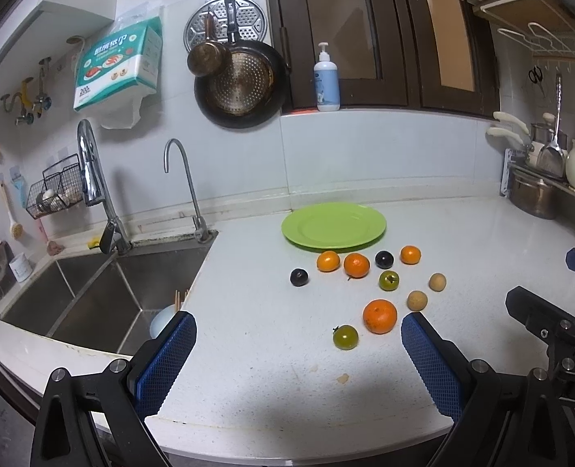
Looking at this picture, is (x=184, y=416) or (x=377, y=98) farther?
(x=377, y=98)

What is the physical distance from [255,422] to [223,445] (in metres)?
0.040

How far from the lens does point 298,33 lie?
0.503 m

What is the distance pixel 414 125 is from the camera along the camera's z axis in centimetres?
55.0

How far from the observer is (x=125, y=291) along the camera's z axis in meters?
0.598

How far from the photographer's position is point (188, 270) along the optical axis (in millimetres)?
586

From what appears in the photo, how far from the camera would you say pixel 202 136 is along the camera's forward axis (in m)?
0.571

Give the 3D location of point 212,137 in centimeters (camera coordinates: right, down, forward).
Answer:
(-19.0, -24.0, 57.3)

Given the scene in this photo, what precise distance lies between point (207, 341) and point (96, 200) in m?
0.331

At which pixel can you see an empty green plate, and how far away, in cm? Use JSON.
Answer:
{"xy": [333, 226], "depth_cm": 52.3}

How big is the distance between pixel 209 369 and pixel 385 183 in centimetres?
58.9

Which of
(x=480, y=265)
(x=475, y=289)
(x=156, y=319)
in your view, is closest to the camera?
(x=475, y=289)

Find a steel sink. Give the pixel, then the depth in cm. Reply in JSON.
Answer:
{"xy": [99, 292], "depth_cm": 49.9}

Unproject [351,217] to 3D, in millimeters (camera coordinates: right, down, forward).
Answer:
(143, -36, 550)

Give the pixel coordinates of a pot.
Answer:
(533, 198)

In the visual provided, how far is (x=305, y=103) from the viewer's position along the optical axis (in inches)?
23.43

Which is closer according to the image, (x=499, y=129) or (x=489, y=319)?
(x=489, y=319)

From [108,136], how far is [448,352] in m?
0.822

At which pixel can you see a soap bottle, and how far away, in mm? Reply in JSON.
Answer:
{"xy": [327, 78], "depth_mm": 511}

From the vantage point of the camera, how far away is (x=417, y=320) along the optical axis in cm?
9.1

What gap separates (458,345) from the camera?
8.57 inches
